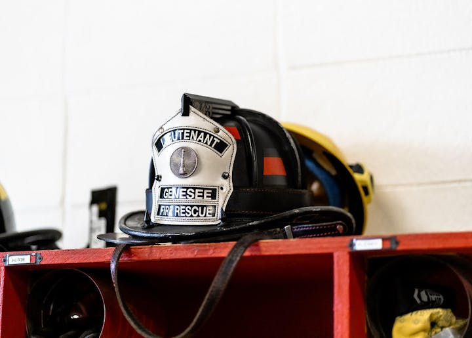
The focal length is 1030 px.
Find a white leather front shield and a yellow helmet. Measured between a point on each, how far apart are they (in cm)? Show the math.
White leather front shield: at (191, 170), depth ≈ 135.0 cm
Yellow helmet: at (334, 174), depth ≈ 157.9 cm
Offset in the image plane ≈ 20.9 cm
Depth offset = 157.9 - 135.0 = 22.9 cm
Total distance = √(offset in the image plane² + depth offset²) = √(20.9² + 22.9²) = 31.0 cm
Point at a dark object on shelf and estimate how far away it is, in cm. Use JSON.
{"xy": [101, 214], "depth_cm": 168.6}
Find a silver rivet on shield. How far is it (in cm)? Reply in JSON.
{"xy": [183, 162], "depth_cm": 135.3}
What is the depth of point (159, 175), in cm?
138.2
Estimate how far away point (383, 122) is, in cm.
167.1
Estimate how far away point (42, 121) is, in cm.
192.1
